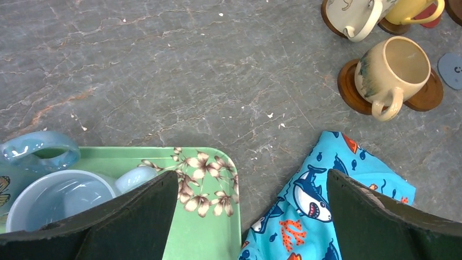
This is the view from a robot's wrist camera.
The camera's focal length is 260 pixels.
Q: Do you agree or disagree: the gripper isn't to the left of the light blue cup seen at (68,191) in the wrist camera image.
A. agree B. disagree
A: A. agree
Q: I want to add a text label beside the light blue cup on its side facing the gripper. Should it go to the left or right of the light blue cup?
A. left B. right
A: B. right
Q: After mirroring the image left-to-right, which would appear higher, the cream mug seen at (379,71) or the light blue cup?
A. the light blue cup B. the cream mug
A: B. the cream mug
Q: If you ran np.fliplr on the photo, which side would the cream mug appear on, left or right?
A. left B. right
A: A. left
